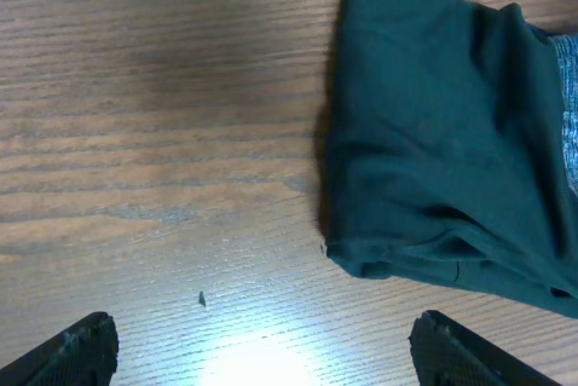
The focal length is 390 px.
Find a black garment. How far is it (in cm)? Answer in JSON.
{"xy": [458, 215], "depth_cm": 23.6}
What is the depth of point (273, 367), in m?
0.245
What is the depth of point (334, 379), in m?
0.249
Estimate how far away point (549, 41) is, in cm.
24.6
